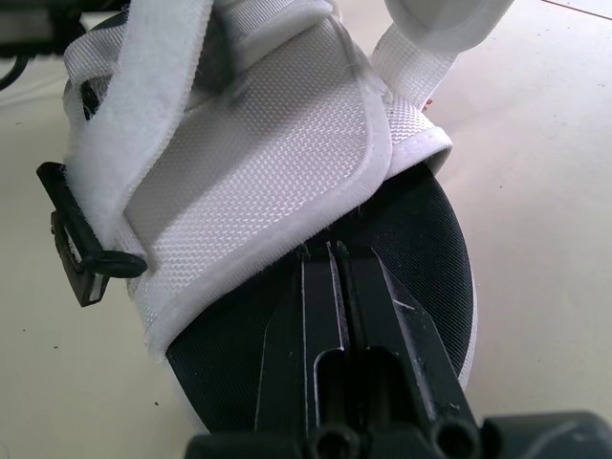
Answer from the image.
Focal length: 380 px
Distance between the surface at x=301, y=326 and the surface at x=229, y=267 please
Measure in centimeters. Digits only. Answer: 2.3
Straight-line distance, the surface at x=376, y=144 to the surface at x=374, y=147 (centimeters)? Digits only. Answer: 0.1
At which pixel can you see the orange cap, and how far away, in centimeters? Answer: no orange cap in this image
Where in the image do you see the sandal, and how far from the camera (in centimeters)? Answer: x=249, y=172, 8.4cm
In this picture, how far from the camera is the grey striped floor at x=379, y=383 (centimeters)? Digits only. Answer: not visible
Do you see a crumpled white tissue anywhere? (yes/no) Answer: no
